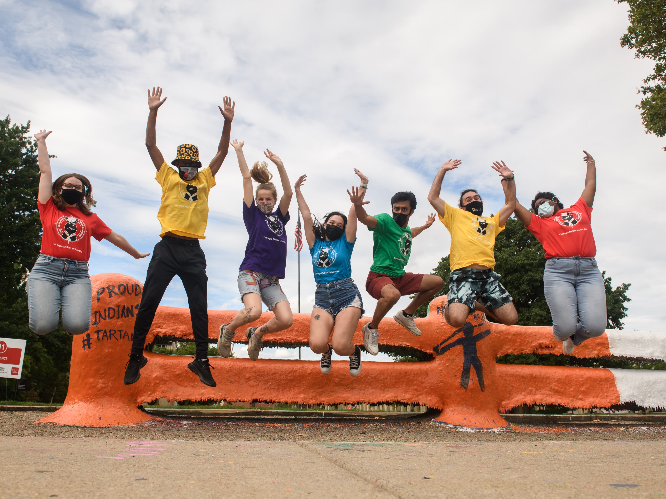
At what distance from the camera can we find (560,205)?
18.5 ft

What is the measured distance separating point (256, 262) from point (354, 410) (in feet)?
18.6

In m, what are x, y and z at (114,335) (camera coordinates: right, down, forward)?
(-2.37, 0.93, 5.18)

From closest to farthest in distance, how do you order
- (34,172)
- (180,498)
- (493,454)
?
(180,498)
(493,454)
(34,172)

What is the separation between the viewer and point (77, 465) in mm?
2128

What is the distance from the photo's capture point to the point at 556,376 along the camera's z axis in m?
5.88

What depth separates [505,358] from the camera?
16.1 metres

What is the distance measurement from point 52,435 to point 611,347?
643cm

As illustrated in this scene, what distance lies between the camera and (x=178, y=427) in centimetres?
489

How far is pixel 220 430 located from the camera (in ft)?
15.4

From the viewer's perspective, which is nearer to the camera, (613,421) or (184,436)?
(184,436)

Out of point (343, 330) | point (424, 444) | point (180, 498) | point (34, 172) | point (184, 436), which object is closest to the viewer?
point (180, 498)

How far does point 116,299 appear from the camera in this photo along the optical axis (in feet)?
17.2

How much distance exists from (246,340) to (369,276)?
1.60 m

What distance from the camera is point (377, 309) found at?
542cm

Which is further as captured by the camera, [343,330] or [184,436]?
[343,330]

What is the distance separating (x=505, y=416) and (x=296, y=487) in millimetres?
5367

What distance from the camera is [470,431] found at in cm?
515

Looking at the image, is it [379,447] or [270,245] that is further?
[270,245]

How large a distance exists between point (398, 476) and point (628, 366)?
534 inches

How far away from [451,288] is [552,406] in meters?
2.10

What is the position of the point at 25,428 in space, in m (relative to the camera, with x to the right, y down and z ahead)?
(-2.86, 1.67, 4.44)

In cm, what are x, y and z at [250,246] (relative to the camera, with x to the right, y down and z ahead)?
(-90, -3, 520)
